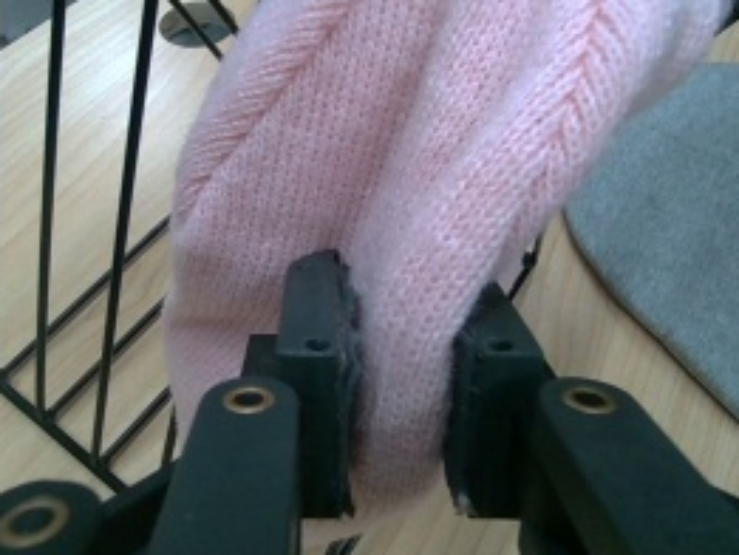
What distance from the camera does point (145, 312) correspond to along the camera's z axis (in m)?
0.27

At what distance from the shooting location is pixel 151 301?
270 millimetres

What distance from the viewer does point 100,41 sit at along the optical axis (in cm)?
37.3

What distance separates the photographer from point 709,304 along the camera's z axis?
0.937ft

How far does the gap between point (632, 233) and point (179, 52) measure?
0.28 m

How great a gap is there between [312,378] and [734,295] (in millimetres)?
273

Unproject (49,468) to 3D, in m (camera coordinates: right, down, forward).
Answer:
(-0.124, 0.074, 0.228)

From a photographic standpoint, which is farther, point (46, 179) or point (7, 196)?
point (7, 196)

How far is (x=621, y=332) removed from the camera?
0.28 meters

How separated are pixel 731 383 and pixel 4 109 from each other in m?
0.39

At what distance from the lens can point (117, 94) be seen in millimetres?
347

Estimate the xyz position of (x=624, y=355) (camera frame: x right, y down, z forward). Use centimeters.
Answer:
(10.9, 3.4, 27.5)

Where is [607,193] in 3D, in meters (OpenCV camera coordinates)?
(0.119, -0.042, 0.318)

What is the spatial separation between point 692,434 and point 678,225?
10.7 centimetres

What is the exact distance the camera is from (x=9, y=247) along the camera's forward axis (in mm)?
283

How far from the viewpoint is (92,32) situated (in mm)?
377

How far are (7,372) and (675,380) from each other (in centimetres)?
28.1

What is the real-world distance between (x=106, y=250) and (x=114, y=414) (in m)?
0.08

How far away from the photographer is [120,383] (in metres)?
0.25
